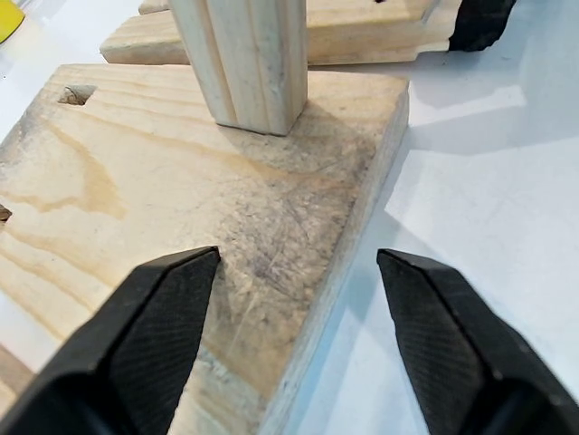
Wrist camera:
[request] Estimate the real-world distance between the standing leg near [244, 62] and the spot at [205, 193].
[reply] 2.0 in
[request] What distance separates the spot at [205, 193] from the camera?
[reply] 4.5 in
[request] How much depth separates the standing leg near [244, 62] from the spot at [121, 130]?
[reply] 2.0 in
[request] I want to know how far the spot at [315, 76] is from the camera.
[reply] 4.9 in
